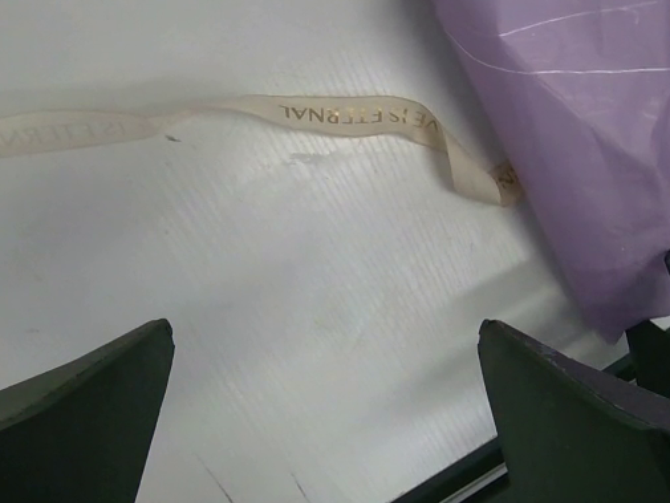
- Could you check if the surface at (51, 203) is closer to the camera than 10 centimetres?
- No.
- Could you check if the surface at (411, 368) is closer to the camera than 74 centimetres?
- Yes.
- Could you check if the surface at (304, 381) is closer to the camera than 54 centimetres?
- Yes.
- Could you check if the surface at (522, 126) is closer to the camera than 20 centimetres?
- No.
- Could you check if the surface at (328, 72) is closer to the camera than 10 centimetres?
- No.
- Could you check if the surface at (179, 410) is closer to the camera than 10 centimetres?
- No.
